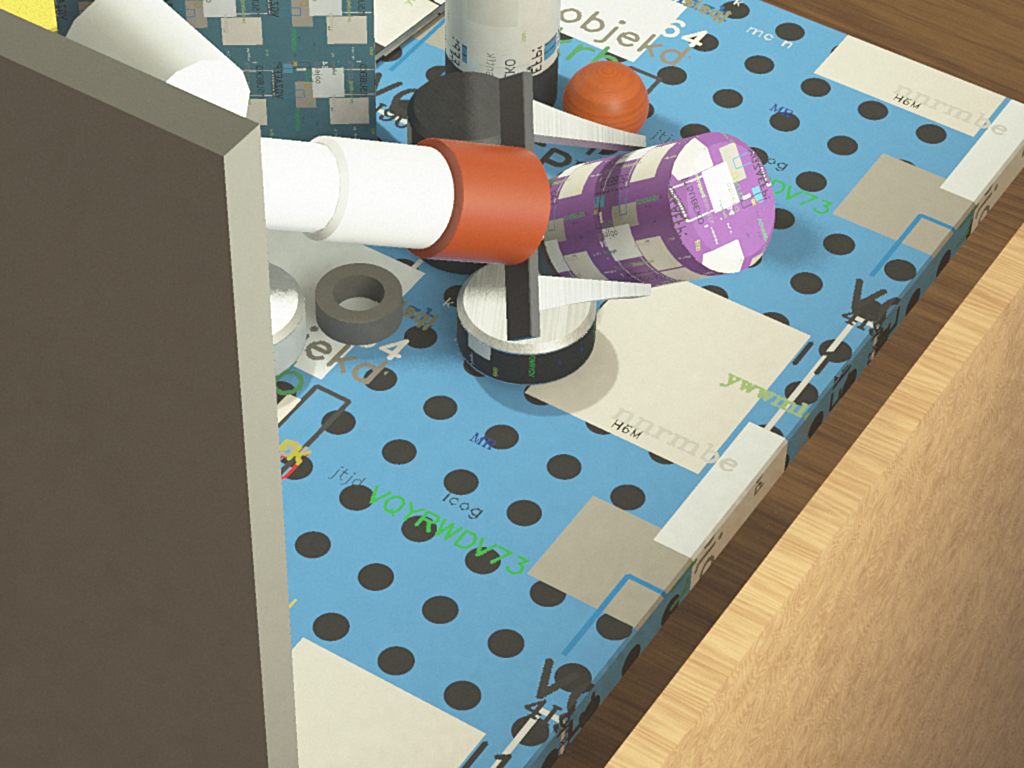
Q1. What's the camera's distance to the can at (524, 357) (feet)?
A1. 5.4 feet

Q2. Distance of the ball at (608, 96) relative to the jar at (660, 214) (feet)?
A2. 1.5 feet

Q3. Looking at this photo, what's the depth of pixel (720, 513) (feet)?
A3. 5.2 feet

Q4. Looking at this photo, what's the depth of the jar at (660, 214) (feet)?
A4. 4.4 feet

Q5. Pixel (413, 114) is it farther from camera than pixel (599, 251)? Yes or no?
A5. yes

